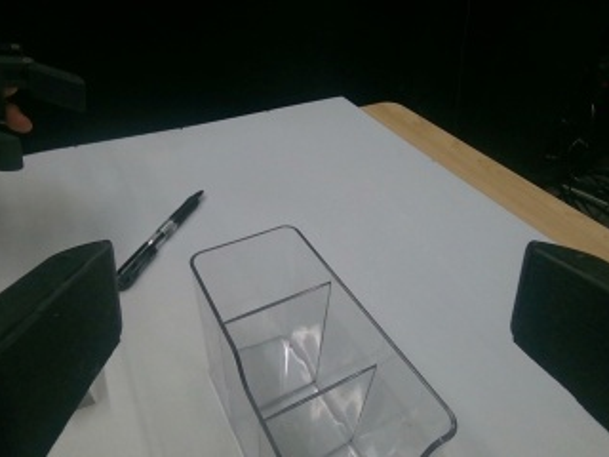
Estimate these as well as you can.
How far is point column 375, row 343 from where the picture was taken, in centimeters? It's about 18.8 centimeters away.
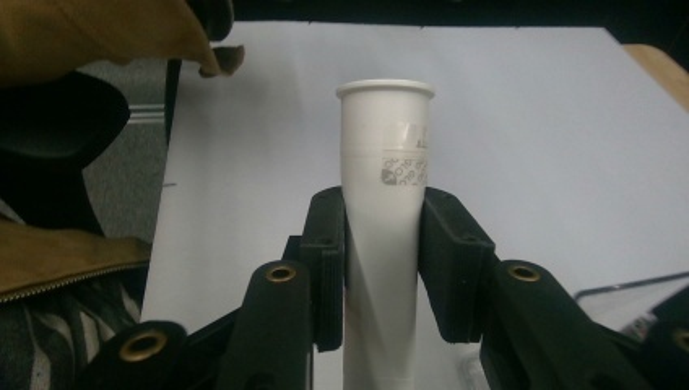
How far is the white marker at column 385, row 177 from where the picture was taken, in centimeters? It's about 8.9 centimeters away.
